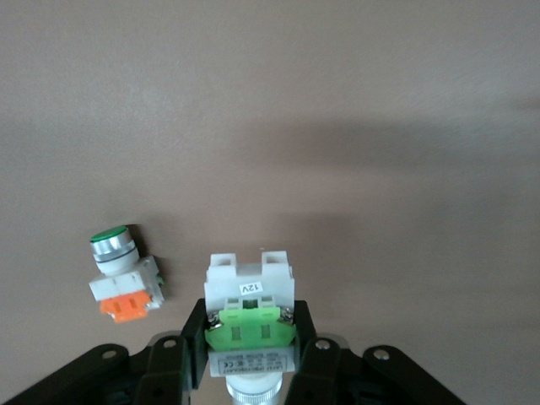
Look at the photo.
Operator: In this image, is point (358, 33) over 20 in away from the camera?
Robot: Nope
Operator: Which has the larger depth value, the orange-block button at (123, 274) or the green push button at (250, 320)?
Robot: The orange-block button
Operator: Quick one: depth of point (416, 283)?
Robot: Roughly 9.9 in
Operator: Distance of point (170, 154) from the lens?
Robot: Roughly 8.9 in
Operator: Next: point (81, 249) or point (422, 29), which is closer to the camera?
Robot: Point (422, 29)
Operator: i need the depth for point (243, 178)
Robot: Roughly 9.1 in
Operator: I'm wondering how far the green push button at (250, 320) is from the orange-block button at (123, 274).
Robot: Roughly 5.0 in
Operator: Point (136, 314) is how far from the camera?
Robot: Roughly 9.0 in
